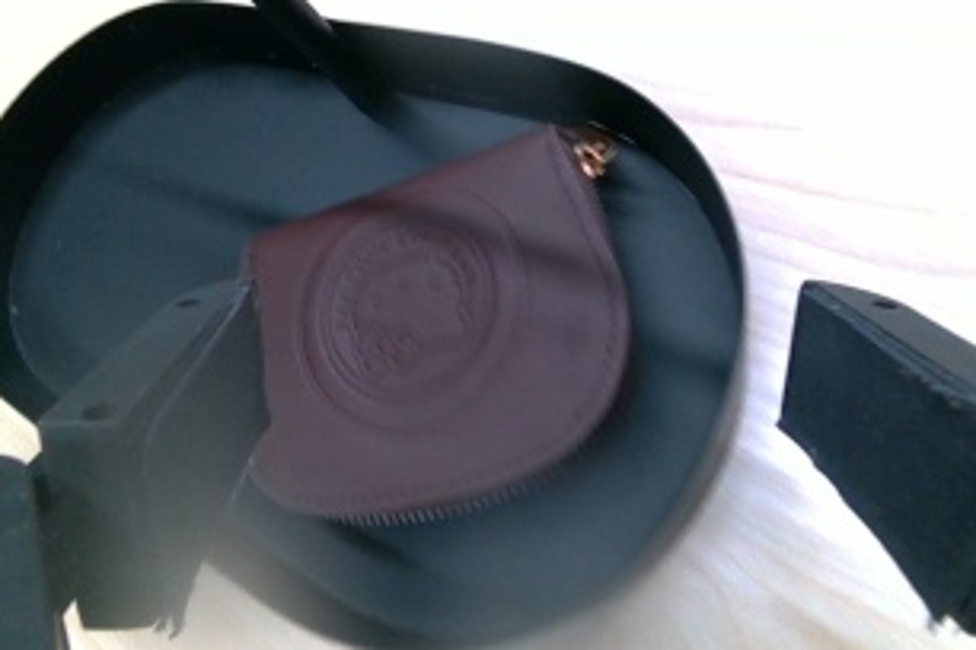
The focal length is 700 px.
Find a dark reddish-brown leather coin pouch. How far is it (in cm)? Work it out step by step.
Location: (438, 323)
Endpoints: (372, 195), (487, 499)
Size in pixels = √((487 - 372)² + (499 - 195)²) = 325 px
Real size ≈ 8.5 cm
Depth = focal length · real size / size in pixels = 700 · 8.5 / 325 = 18.3 cm
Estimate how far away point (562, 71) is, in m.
0.18
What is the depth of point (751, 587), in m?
0.15
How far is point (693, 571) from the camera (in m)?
0.15
